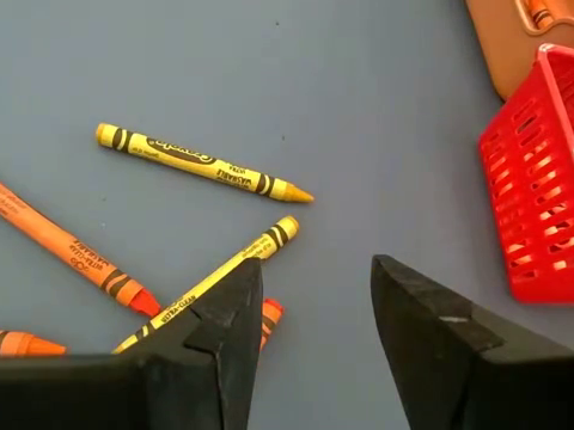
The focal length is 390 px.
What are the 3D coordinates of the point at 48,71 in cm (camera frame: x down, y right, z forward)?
(-6.2, -10.2, 16.3)

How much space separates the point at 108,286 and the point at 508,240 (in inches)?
6.83

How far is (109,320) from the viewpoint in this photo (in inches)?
5.26

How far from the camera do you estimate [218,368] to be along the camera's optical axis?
6.0 centimetres

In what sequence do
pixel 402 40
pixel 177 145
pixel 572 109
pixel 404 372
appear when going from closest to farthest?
pixel 404 372 → pixel 177 145 → pixel 572 109 → pixel 402 40

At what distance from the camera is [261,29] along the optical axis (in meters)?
0.204

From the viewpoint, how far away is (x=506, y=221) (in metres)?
0.184

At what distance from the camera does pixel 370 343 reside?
15.6 cm

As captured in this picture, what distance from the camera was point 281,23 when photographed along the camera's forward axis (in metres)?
0.210

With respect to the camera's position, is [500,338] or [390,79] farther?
[390,79]

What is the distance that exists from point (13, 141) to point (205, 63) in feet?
0.291

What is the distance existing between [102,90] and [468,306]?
6.44 inches

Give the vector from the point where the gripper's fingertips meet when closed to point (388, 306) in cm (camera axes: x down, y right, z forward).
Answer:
(0.3, 1.5, -1.7)

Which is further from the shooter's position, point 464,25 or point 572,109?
point 464,25

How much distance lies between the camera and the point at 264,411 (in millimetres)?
137

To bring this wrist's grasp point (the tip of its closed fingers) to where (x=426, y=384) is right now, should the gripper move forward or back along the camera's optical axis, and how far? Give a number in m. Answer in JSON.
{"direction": "back", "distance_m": 0.034}

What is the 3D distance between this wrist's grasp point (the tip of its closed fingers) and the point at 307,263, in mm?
53

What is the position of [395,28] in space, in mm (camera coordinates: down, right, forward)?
(-112, 65, 234)

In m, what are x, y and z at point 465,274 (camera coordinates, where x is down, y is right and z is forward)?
(0.027, 0.083, 0.181)

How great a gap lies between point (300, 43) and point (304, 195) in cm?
9.2

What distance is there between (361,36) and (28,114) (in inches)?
6.86

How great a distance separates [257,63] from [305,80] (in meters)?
0.026

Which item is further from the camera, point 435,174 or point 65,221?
point 435,174

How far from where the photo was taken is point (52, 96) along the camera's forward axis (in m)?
0.159

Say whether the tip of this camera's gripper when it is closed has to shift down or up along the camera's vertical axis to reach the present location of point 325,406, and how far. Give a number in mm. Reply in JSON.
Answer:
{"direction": "down", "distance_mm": 52}

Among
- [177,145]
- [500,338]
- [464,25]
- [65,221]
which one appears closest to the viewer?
[500,338]

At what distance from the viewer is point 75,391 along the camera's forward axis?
3.4 cm
